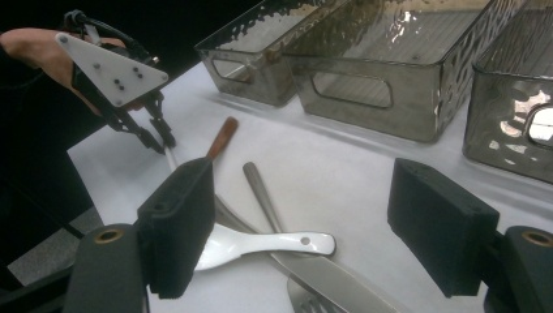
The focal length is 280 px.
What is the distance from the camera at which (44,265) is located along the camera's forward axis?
1.186 m

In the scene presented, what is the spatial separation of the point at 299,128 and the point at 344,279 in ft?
0.587

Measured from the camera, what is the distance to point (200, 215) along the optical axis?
0.084 meters

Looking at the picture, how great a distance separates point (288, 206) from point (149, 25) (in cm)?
109.1

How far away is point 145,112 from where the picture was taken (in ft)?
1.611

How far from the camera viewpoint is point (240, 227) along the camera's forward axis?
240 mm

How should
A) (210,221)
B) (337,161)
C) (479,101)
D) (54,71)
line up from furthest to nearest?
(54,71), (337,161), (479,101), (210,221)

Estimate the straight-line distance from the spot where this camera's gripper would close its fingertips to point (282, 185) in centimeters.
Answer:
15.3

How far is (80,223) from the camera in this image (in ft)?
4.173

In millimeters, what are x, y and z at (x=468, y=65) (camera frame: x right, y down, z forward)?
(158, -74, 230)

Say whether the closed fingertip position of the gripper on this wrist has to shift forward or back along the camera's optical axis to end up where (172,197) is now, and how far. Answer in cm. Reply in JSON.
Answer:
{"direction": "back", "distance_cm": 3.9}

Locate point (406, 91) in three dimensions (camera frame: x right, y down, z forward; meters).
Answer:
(0.099, -0.049, 0.215)

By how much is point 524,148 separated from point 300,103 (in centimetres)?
22.5

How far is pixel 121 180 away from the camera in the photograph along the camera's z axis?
1.194 ft

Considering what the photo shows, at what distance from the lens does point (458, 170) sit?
0.705 ft

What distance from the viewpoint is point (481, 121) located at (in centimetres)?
18.6

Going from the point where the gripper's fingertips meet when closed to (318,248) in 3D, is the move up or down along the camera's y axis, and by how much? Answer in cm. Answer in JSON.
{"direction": "down", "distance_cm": 5.6}

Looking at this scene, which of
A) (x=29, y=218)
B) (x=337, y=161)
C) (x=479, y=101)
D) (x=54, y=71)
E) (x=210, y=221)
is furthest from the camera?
(x=29, y=218)

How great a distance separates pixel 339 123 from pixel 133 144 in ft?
1.004

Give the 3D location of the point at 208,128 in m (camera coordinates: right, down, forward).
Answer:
(-0.092, -0.038, 0.385)

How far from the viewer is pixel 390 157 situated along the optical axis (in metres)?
0.246

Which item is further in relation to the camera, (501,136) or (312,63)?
(312,63)

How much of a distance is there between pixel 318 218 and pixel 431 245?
5.77 inches

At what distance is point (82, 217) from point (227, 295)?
1400 mm

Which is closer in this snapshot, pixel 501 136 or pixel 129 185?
pixel 501 136

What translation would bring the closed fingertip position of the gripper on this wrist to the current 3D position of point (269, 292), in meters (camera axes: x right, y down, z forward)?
(-0.014, 0.088, 0.084)

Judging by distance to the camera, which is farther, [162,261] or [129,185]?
[129,185]
